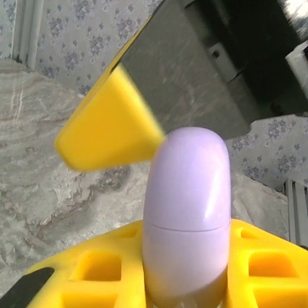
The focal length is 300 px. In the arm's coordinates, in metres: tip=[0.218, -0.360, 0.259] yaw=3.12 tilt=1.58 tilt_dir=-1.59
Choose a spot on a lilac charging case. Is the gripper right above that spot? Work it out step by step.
Lilac charging case: at (186, 210)
Going straight down, the gripper lands at: (185, 238)
Offset right in the picture ~ -0.009 m
Offset up in the picture ~ -0.017 m (as if seen from straight overhead; perspective puts the point's pixel above the landing spot)
Picture right, in the arm's axes = (cos(yaw), sin(yaw)) = (cos(3.12), sin(3.12)) = (-1.000, 0.022)
Picture up, in the arm's axes = (-sin(yaw), cos(yaw)) = (-0.022, -1.000)
Move = offset right * picture right + offset up * picture up = -0.009 * (-1.000, 0.022) + (-0.017) * (-0.022, -1.000) = (0.009, 0.017) m
New position = tip + move = (0.218, -0.360) + (0.009, 0.017) = (0.227, -0.343) m
Distance to move = sqrt(0.009**2 + 0.017**2) = 0.019 m
Lined up (within 0.02 m)? 0.019 < 0.02, so yes
